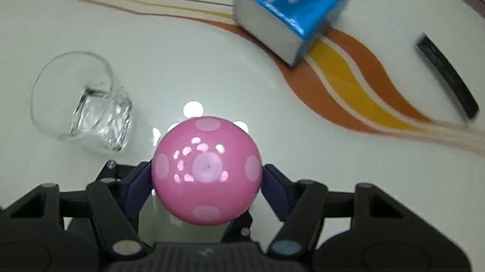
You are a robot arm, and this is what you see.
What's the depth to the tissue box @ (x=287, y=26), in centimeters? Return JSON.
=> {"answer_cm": 26}
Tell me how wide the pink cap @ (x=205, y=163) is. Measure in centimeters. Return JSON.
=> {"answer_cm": 6}
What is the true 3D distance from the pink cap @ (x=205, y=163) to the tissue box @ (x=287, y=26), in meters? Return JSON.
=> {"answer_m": 0.19}
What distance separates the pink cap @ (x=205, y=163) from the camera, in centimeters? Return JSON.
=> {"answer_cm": 12}
